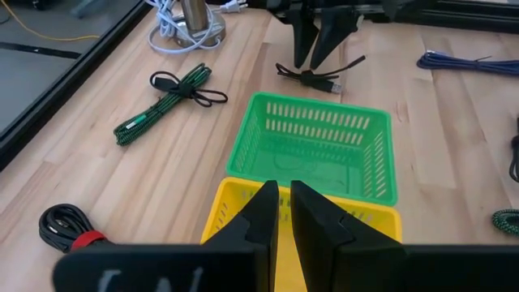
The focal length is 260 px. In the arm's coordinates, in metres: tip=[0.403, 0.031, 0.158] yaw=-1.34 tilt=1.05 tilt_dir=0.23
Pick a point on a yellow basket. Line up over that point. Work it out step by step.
Yellow basket: at (237, 189)
Spot straight below the gripper: (274, 287)
Offset right in the picture ≈ -0.033 m
Offset up in the picture ≈ 0.068 m
Picture right, in the arm's axes = (cos(yaw), sin(yaw)) = (cos(-1.34), sin(-1.34)) = (0.229, -0.973)
Picture up, in the arm's axes = (-sin(yaw), cos(yaw)) = (0.973, 0.229)
Move = offset right × picture right + offset up × picture up = -0.033 × (0.229, -0.973) + 0.068 × (0.973, 0.229) = (0.059, 0.048) m
New position = tip + move = (0.403, 0.031) + (0.059, 0.048) = (0.462, 0.079) m
Length of the move = √(0.059² + 0.048²) = 0.076 m
Lined up before the move (within 0.02 m)? 0.076 ≥ 0.02, so no
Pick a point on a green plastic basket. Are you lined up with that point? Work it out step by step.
Green plastic basket: at (312, 141)
Spot straight below the gripper: (274, 287)
Offset right in the picture ≈ 0.052 m
Offset up in the picture ≈ 0.160 m
Picture right, in the arm's axes = (cos(yaw), sin(yaw)) = (cos(-1.34), sin(-1.34)) = (0.229, -0.973)
Picture up, in the arm's axes = (-sin(yaw), cos(yaw)) = (0.973, 0.229)
Move = offset right × picture right + offset up × picture up = 0.052 × (0.229, -0.973) + 0.160 × (0.973, 0.229) = (0.168, -0.014) m
New position = tip + move = (0.403, 0.031) + (0.168, -0.014) = (0.571, 0.017) m
Length of the move = √(0.168² + (-0.014)²) = 0.169 m
Lined up (within 0.02 m)? 0.169 ≥ 0.02, so no
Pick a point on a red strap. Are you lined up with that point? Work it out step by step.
Red strap: at (92, 235)
Spot straight below the gripper: (274, 287)
Offset right in the picture ≈ -0.166 m
Offset up in the picture ≈ 0.037 m
Picture right, in the arm's axes = (cos(yaw), sin(yaw)) = (cos(-1.34), sin(-1.34)) = (0.229, -0.973)
Picture up, in the arm's axes = (-sin(yaw), cos(yaw)) = (0.973, 0.229)
Move = offset right × picture right + offset up × picture up = -0.166 × (0.229, -0.973) + 0.037 × (0.973, 0.229) = (-0.002, 0.170) m
New position = tip + move = (0.403, 0.031) + (-0.002, 0.170) = (0.401, 0.201) m
Length of the move = √((-0.002)² + 0.170²) = 0.170 m
Lined up (within 0.02 m)? 0.170 ≥ 0.02, so no
